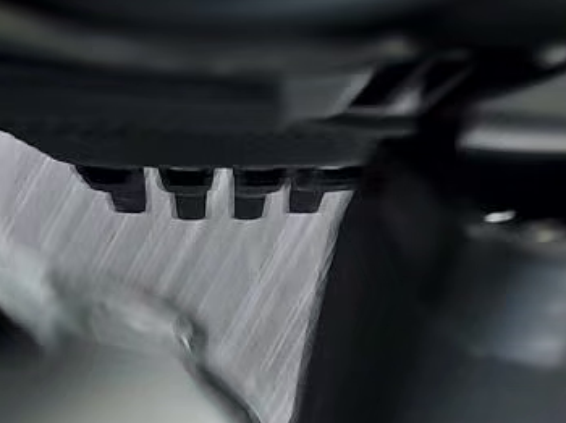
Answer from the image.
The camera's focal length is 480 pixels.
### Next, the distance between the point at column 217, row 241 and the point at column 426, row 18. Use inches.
About 22.4 inches.

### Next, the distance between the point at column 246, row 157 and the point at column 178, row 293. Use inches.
About 20.9 inches.

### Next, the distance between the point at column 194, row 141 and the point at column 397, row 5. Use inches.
About 1.4 inches.

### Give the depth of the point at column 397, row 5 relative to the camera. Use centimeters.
The camera is 4.8 centimeters from the point at column 397, row 5.

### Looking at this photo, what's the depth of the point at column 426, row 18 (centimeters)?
Roughly 4.9 centimeters from the viewpoint.

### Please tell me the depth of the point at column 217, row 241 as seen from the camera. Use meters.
About 0.608 meters.

